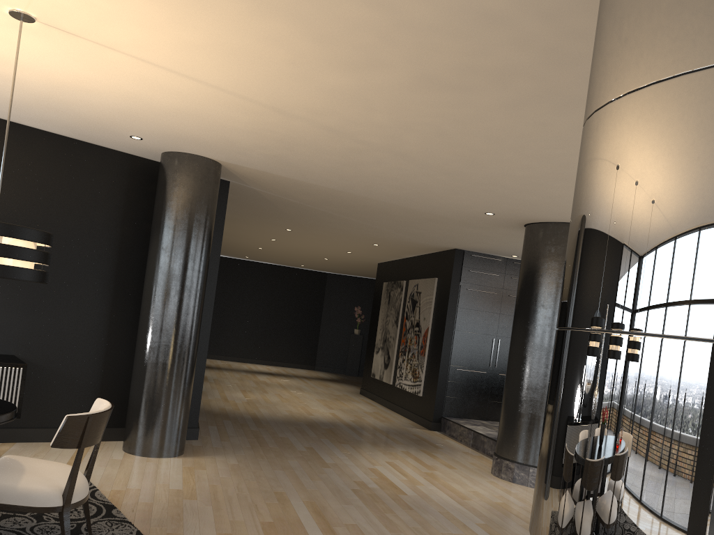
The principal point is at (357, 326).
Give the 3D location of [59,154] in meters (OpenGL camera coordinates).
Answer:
(-2.62, 1.52, -5.43)

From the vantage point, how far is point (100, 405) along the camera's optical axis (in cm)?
348

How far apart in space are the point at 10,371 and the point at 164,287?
1388 mm

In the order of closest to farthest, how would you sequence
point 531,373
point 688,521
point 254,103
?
1. point 688,521
2. point 254,103
3. point 531,373

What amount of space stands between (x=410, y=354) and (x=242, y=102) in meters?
6.78

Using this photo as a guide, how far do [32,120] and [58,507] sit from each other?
3.48 m

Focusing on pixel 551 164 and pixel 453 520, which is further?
pixel 453 520

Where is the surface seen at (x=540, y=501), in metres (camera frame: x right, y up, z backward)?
(0.50, -0.48, -1.68)

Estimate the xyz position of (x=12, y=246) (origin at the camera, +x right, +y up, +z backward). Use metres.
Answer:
(-1.63, 0.38, -2.91)

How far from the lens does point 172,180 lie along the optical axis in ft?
18.0

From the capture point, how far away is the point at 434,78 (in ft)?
10.4

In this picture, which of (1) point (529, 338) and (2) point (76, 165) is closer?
(2) point (76, 165)

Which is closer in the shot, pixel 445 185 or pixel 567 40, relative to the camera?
pixel 567 40

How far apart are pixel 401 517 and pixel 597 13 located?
3.60 metres

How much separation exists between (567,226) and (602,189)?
16.4ft

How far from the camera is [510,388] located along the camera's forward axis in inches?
258

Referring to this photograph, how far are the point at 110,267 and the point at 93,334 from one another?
2.11 ft

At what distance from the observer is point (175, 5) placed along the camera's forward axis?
277cm

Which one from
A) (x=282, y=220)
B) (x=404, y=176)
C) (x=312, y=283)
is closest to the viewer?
(x=404, y=176)

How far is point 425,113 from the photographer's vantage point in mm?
3700

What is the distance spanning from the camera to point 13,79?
308 cm

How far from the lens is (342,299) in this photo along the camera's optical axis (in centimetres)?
1701

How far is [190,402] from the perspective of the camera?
580cm
